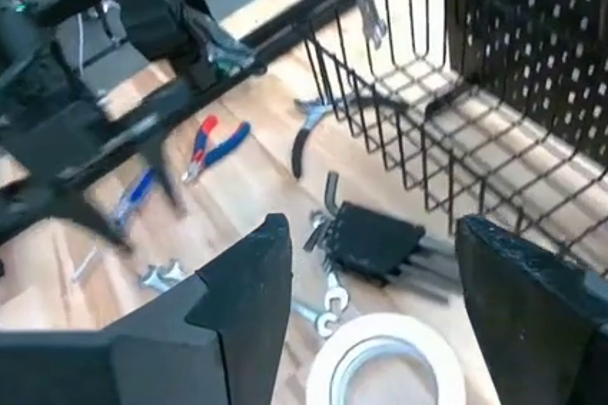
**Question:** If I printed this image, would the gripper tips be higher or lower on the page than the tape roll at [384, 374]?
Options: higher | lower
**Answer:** higher

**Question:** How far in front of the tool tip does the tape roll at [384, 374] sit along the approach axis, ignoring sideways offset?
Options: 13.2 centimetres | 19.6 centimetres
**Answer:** 19.6 centimetres

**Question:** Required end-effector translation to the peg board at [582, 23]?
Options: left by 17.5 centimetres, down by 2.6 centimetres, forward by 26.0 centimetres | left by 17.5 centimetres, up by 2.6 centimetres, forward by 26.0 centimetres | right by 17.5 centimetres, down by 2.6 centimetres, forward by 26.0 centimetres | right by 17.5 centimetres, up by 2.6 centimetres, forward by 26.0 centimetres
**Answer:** right by 17.5 centimetres, up by 2.6 centimetres, forward by 26.0 centimetres

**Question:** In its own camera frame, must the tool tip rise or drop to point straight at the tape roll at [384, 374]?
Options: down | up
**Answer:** down

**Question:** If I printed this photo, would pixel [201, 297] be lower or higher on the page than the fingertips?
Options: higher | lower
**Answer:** lower

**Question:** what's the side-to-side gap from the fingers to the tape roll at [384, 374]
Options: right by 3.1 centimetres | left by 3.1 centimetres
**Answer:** right by 3.1 centimetres

